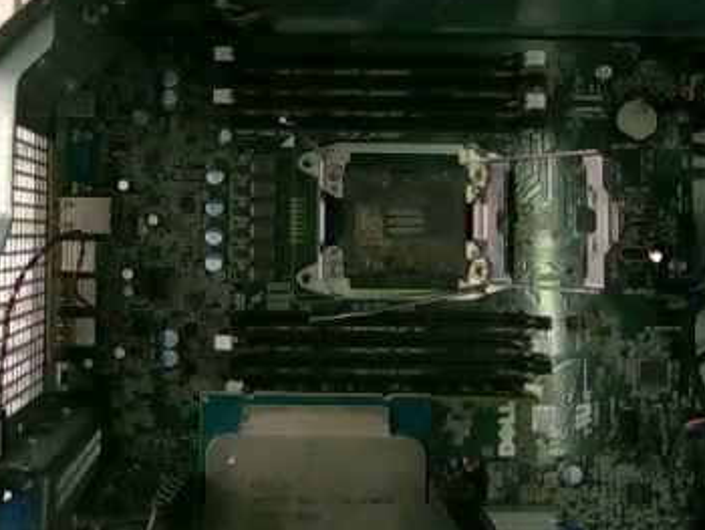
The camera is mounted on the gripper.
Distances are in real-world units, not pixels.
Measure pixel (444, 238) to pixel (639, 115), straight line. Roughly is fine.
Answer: I'd say 0.11 meters.
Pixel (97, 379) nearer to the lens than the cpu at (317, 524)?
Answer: No
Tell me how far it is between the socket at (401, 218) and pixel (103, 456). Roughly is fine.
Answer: Around 0.18 meters.
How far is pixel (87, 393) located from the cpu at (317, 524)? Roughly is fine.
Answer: I get 0.24 meters.
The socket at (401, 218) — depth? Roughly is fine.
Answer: Around 0.39 meters.
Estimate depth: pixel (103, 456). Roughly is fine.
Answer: It's 0.38 meters away.
